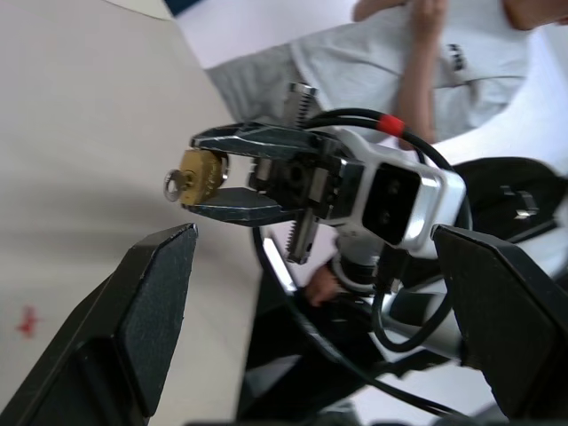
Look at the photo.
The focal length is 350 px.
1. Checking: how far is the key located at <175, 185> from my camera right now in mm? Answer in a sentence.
The distance from the camera to the key located at <175, 185> is 158 millimeters.
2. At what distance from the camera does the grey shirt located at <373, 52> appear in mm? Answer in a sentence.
The z-distance from the camera to the grey shirt located at <373, 52> is 877 millimeters.
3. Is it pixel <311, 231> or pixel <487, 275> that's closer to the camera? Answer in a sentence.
Between pixel <311, 231> and pixel <487, 275>, the one more in the foreground is pixel <487, 275>.
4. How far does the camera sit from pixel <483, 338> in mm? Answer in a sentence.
From the lens, pixel <483, 338> is about 79 millimeters away.
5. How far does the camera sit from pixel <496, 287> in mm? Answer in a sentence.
Measured from the camera, pixel <496, 287> is 75 millimeters away.
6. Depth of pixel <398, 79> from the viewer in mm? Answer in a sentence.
The scene depth at pixel <398, 79> is 886 millimeters.
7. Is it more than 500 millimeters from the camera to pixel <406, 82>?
yes
